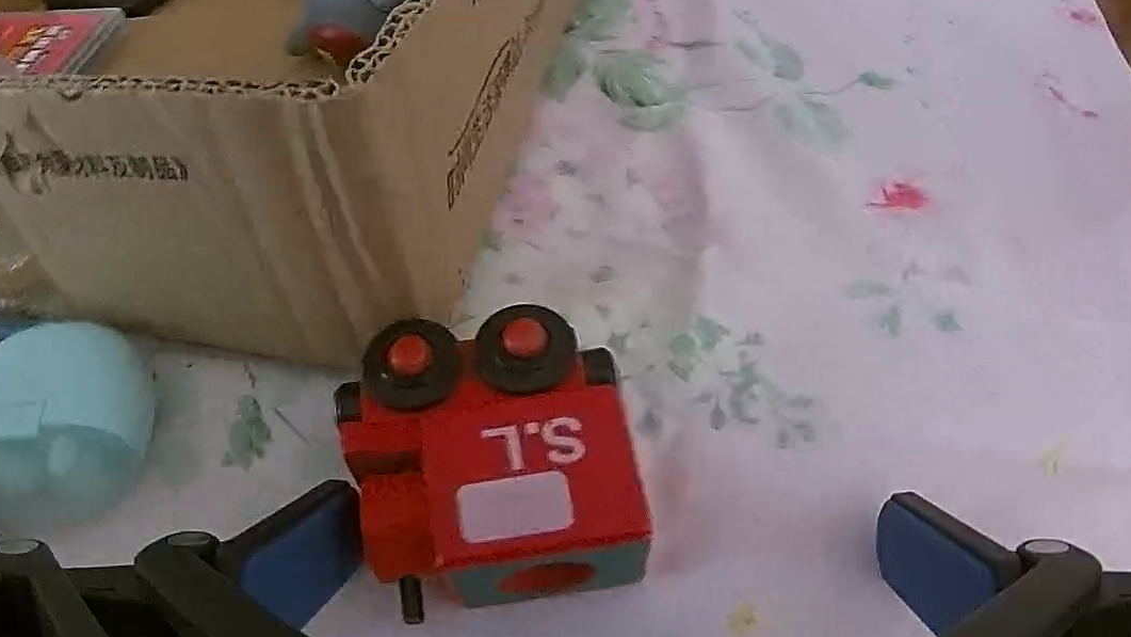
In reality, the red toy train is 5 centimeters wide.
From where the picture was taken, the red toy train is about 13 centimeters away.
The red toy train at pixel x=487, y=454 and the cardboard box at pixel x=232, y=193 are 6 centimeters apart.
